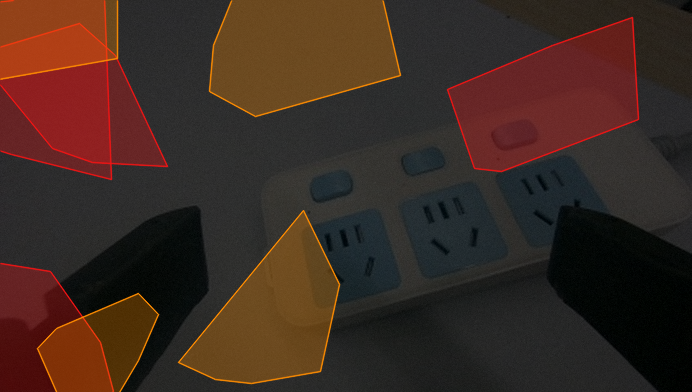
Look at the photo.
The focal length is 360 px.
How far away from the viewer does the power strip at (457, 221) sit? 5.6 inches
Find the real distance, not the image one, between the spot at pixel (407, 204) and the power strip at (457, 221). 0.8 inches
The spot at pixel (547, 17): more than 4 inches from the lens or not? Yes
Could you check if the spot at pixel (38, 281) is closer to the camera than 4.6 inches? No
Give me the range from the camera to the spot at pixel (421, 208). 5.8 inches
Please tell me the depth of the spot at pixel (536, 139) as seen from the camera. 6.0 inches
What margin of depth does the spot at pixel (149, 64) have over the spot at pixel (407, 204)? 4.4 inches
